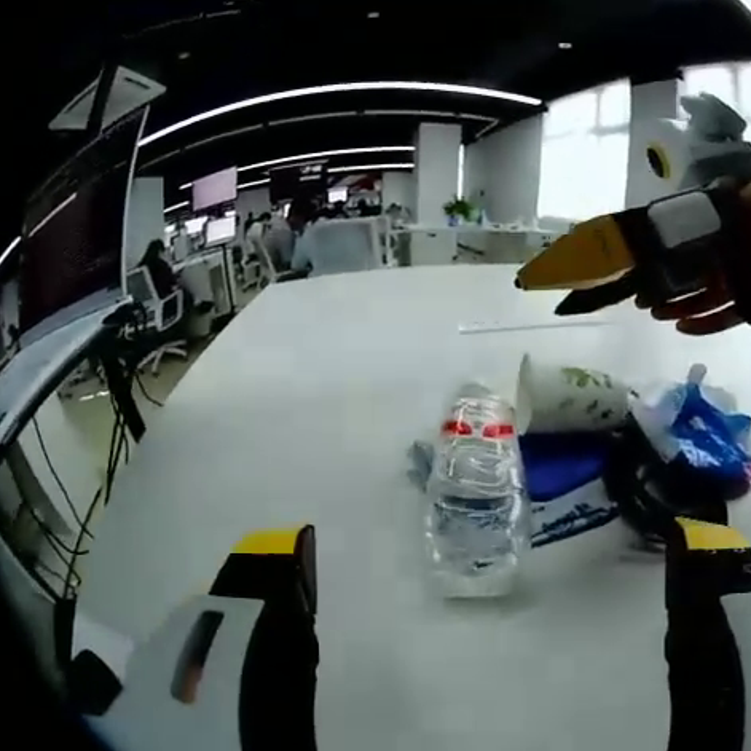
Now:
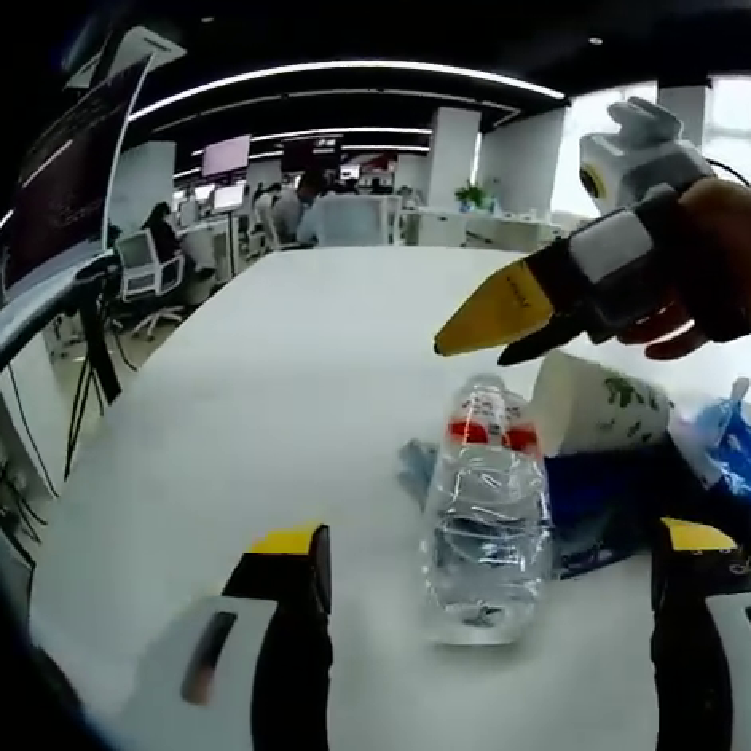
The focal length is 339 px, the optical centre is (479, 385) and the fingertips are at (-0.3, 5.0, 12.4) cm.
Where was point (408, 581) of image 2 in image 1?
[415, 553]
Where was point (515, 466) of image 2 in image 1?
[492, 447]
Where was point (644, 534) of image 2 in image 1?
[619, 506]
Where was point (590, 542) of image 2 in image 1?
[568, 512]
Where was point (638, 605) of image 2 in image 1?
[616, 566]
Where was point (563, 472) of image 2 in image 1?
[535, 448]
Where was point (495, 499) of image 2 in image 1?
[482, 478]
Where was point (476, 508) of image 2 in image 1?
[468, 486]
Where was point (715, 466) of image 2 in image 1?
[675, 442]
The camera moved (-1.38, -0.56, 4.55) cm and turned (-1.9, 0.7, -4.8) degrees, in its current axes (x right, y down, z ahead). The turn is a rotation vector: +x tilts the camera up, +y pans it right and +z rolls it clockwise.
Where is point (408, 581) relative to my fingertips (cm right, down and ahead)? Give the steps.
Same point in image 1: (415, 553)
Lens distortion: too large to triangulate
Estimated depth ≈ 14.5 cm
Right of the camera ≈ -3.5 cm
Down from the camera ≈ 9.7 cm
Offset = (right, down, depth) - fingertips = (-3.5, 9.7, 14.5) - (-0.3, 5.0, 12.4) = (-3.2, 4.7, 2.1) cm
Is that point where the fingertips would close? no
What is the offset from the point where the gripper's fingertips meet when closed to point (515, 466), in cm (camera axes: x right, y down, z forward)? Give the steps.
Same point in image 1: (492, 447)
Lens distortion: small
Without the rotation = (492, 447) rotated by (1.9, -0.7, 4.8) degrees = (483, 436)
Disparity in x = 483 - 515 = -32 px
Pixels from centre = 483 - 479 = 4 px
Depth = (focal length * move right - pixels from centre * move ahead) / disparity = (339 * (-1.38) - 4 * 4.55) / (-32) = (-467.82 - 18.2) / (-32) = -486.02 / (-32) = 15.2 cm
Right of the camera = (x - centre x) * depth / focal length = (515 - 479) * 15.2 / 339 = 1.6 cm
Down from the camera = (y - centre y) * depth / focal length = (466 - 385) * 15.2 / 339 = 3.6 cm
Offset = (right, down, depth) - fingertips = (1.6, 3.6, 15.2) - (-0.3, 5.0, 12.4) = (1.9, -1.4, 2.8) cm
Is that point where the fingertips would close? no
